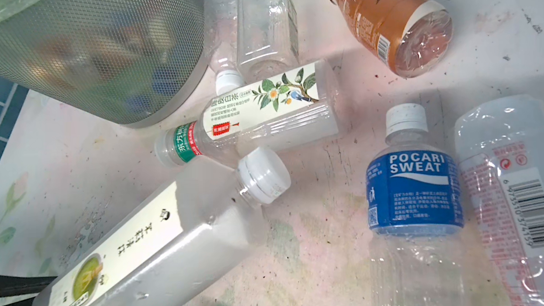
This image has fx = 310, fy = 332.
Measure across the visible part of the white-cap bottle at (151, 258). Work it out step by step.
Actual size ≈ 5.9 cm
Opposite edges: (121, 222), (186, 301)
Size in the image = sqrt((186 - 121)^2 + (301 - 222)^2) = 102 px
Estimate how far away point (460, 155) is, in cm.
21.2
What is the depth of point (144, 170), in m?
0.41
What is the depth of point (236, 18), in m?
0.40
